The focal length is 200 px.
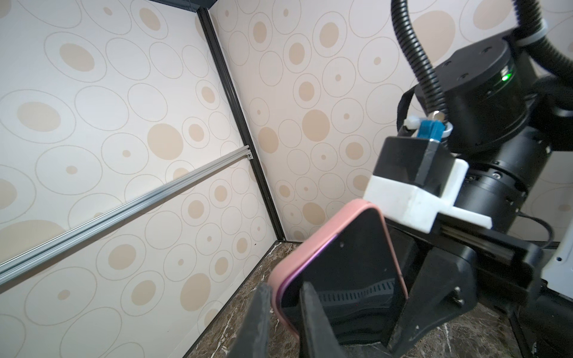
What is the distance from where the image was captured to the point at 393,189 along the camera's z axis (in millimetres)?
113

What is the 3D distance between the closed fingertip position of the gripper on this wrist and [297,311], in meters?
0.014

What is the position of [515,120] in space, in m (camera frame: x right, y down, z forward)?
(0.171, -0.041, 0.147)

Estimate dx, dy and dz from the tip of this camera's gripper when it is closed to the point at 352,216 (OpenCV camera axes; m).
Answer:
(0.036, -0.033, 0.010)

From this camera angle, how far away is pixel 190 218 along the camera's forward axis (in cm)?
67.0

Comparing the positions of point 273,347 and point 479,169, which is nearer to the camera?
point 479,169

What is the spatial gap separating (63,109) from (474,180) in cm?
72.7

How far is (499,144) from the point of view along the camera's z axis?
0.154m

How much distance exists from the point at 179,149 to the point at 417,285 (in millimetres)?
698

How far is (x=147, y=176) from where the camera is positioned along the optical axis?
579 mm

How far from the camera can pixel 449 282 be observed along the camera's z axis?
134 millimetres

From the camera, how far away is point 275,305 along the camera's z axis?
9.5 centimetres

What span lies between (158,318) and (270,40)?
883 millimetres

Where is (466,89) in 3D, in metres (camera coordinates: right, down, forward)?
(0.129, -0.059, 0.142)

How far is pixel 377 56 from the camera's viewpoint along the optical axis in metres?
0.553

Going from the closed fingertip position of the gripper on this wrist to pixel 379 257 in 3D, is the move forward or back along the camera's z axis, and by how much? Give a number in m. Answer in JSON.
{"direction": "forward", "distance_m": 0.027}

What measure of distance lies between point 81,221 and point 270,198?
63.4 centimetres

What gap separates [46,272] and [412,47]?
690mm

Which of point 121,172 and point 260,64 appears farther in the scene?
point 260,64

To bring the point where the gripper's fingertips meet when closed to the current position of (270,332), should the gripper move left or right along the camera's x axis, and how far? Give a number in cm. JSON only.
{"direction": "left", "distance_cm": 3.6}

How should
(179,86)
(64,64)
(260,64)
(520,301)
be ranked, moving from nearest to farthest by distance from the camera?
(520,301) < (64,64) < (179,86) < (260,64)

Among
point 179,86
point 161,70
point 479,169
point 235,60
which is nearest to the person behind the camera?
point 479,169

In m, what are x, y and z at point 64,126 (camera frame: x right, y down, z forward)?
(-0.494, -0.111, 0.450)

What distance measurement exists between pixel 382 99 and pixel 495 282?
54.9 cm

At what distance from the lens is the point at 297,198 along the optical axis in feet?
2.887

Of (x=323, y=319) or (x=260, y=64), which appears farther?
(x=260, y=64)

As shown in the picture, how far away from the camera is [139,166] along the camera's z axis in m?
0.565
